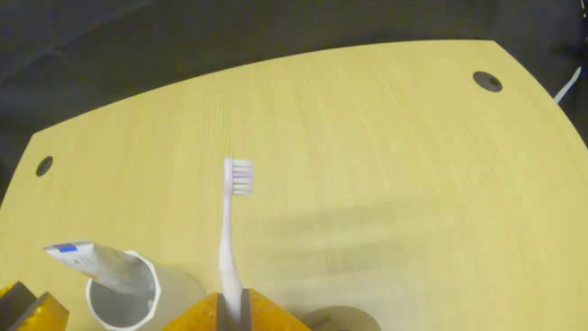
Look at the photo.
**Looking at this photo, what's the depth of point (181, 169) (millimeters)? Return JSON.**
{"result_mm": 399}

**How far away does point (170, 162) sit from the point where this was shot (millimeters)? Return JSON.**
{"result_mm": 411}

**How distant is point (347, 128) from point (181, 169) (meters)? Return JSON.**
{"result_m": 0.250}

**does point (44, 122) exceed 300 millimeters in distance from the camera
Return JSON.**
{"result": true}

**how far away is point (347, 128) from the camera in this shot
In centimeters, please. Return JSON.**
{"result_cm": 39.9}

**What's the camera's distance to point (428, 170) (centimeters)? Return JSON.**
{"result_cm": 33.8}

